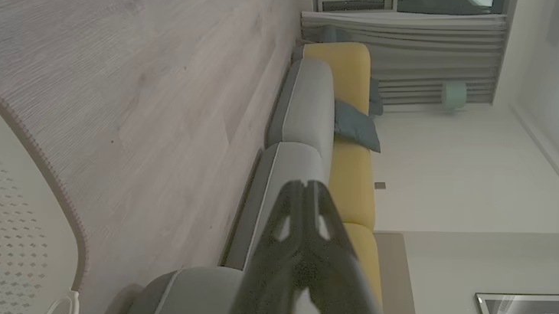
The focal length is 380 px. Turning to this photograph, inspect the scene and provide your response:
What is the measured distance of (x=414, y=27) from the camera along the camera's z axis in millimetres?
4030

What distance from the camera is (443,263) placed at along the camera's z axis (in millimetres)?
2949

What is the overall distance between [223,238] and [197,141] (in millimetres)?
462

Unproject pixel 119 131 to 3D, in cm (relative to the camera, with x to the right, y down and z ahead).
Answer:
(-35.5, -5.8, 86.6)

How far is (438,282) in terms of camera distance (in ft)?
9.229

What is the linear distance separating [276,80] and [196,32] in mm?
1398

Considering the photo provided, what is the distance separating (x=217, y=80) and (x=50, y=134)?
2.914 ft

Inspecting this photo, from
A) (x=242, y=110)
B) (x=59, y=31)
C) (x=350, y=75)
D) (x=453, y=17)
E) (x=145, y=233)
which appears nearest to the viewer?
(x=59, y=31)

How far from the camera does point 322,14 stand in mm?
4029

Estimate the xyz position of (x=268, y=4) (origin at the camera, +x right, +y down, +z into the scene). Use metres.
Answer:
(-0.074, -0.995, 2.417)

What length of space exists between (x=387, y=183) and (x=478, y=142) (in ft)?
4.355

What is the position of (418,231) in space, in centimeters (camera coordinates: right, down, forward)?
(108.3, 58.4, 286.4)

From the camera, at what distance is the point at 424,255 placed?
2.989 m

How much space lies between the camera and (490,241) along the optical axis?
2.860 m

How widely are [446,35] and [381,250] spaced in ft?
8.953

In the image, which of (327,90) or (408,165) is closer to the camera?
(327,90)

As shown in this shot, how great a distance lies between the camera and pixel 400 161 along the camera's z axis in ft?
11.904

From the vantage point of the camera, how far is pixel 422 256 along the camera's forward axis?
3.003 m

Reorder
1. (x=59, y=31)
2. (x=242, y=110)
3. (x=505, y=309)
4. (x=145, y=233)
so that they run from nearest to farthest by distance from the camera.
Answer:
1. (x=59, y=31)
2. (x=145, y=233)
3. (x=242, y=110)
4. (x=505, y=309)

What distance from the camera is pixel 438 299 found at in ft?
8.848

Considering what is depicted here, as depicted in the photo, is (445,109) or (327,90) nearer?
(327,90)

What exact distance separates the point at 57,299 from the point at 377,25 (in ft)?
13.617

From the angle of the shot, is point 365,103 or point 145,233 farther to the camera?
point 365,103
